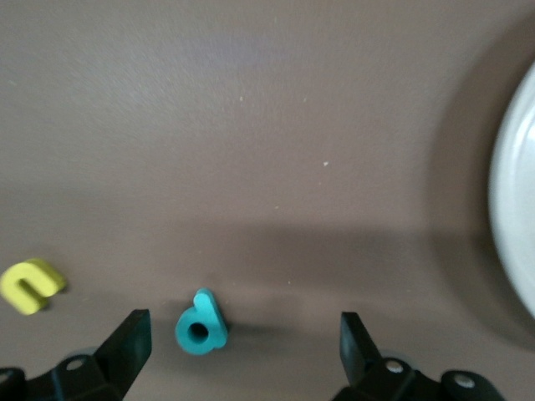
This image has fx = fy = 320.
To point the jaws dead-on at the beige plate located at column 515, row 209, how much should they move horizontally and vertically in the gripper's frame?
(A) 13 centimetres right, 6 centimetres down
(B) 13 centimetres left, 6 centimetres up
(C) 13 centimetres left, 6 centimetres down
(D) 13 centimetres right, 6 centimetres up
D
